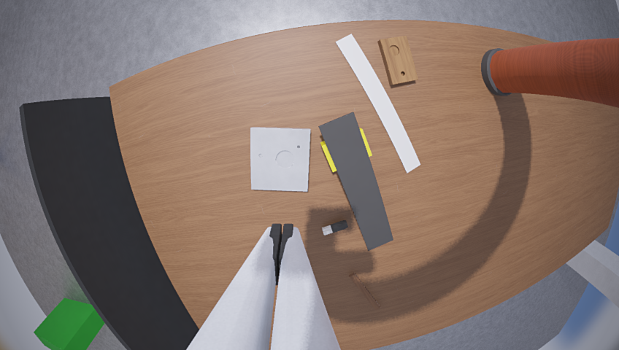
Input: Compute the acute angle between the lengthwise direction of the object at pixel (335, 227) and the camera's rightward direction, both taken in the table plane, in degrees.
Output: About 19°
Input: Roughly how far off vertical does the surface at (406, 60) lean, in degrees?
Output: About 90°
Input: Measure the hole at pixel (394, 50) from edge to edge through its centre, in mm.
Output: About 17 mm
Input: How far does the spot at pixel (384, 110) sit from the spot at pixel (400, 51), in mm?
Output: About 96 mm
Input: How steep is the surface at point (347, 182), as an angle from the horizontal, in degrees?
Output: About 10°
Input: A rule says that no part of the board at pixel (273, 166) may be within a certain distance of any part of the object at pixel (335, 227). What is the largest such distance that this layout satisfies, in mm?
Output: About 73 mm
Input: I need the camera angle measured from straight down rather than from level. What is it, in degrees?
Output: About 16°
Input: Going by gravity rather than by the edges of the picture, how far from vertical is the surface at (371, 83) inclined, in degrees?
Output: About 90°
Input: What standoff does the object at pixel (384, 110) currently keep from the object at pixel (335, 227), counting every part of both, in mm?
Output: About 128 mm
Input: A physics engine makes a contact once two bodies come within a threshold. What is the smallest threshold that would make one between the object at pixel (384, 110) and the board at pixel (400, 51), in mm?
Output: About 12 mm
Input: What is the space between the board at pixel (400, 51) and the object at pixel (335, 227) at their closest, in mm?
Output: About 228 mm
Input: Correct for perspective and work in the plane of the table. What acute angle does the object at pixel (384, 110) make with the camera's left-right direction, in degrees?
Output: About 59°
